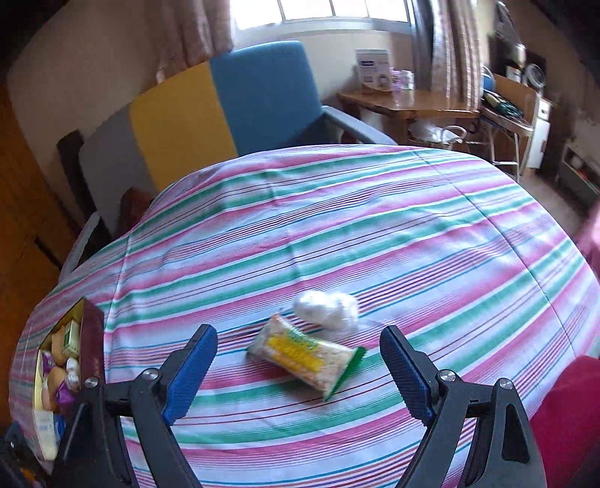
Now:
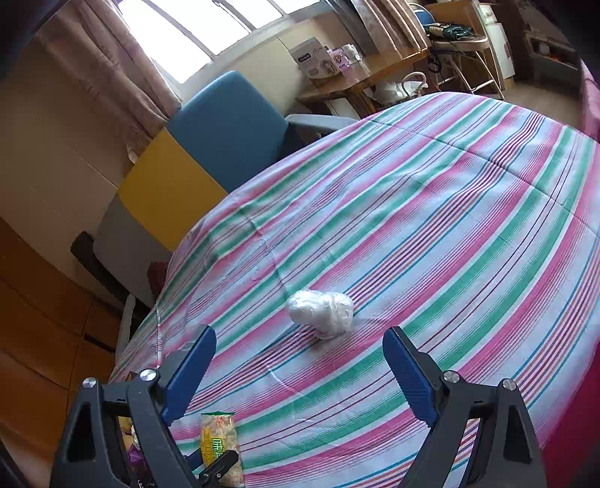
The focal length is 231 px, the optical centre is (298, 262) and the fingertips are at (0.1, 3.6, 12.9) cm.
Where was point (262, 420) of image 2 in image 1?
[244, 394]
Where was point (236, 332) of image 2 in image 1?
[229, 293]
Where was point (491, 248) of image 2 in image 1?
[486, 301]
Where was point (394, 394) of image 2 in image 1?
[392, 394]
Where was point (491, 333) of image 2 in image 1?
[473, 364]
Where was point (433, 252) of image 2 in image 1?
[443, 286]
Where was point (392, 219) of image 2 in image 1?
[414, 245]
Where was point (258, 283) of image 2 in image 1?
[266, 251]
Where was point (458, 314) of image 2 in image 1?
[452, 342]
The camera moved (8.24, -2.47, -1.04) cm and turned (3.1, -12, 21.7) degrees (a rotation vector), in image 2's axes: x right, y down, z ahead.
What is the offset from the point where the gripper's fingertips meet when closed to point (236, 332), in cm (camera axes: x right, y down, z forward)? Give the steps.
Same point in image 1: (229, 293)
Lens distortion: small
Without the rotation = (229, 293) rotated by (-3.1, 12, -21.7) degrees = (296, 318)
Shift in x = 296 − 236 = 60 px
Pixels from centre = 296 − 298 = -2 px
Depth = (focal length × move right − pixels from centre × move ahead) ÷ shift = (231 × 8.24 − (-2) × (-1.04)) ÷ 60 = (1903.44 − 2.08) ÷ 60 = 1901.36 ÷ 60 = 31.7 cm
Right of the camera ≈ -8.9 cm
Down from the camera ≈ 10.2 cm
Offset = (right, down, depth) − fingertips = (-8.9, 10.2, 31.7) − (0.1, 3.6, 12.9) = (-9.0, 6.6, 18.8) cm
Between the fingers? no
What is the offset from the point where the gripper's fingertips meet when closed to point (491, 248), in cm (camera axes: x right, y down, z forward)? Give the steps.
Same point in image 1: (486, 301)
Lens distortion: too large to triangulate
Depth ≈ 16.5 cm
Right of the camera ≈ 18.7 cm
Down from the camera ≈ -1.4 cm
Offset = (right, down, depth) − fingertips = (18.7, -1.4, 16.5) − (0.1, 3.6, 12.9) = (18.6, -5.0, 3.6) cm
Between the fingers? no
